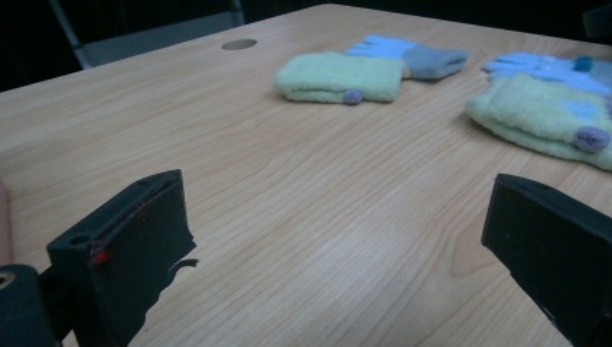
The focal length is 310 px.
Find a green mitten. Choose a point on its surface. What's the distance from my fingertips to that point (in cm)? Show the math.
Where the fingertips would meet: at (332, 194), depth: about 11.4 cm
Green mitten: at (322, 77), depth: about 27.4 cm
Ahead = object depth - fingertip depth = 27.4 - 11.4 = 16.0 cm
Right of the fingertips: about 0.5 cm
Down from the fingertips: about -9.2 cm
Straight-line distance = sqrt(ahead^2 + right^2 + down^2) = sqrt(16.0^2 + 0.5^2 + (-9.2)^2) = 18.5 cm
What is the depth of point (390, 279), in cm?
14.2
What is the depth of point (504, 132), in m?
0.210
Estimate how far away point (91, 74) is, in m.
0.394
